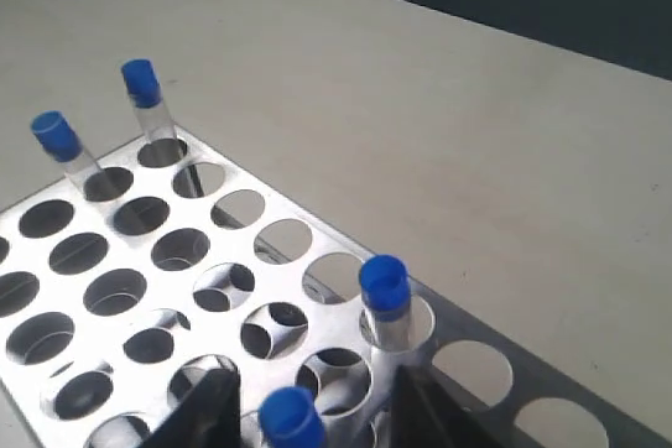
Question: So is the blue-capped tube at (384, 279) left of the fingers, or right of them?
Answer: right

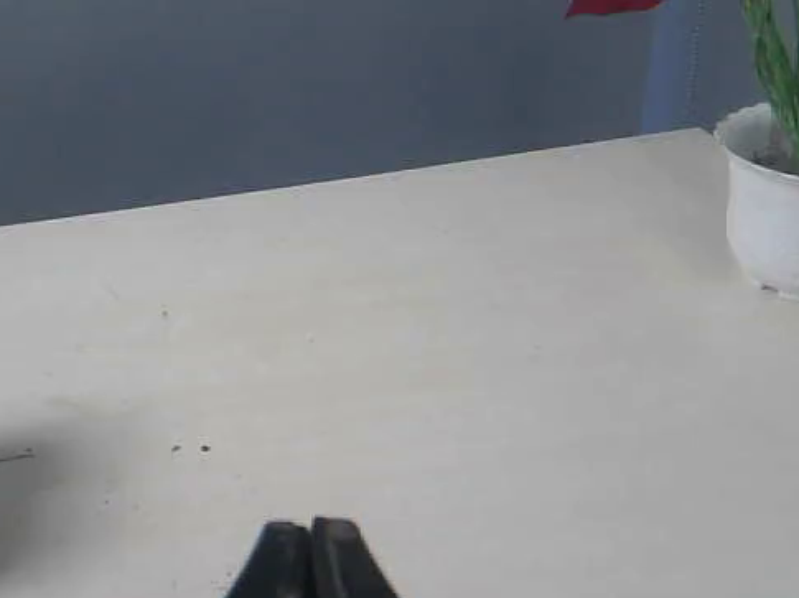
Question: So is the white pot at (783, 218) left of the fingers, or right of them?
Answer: right

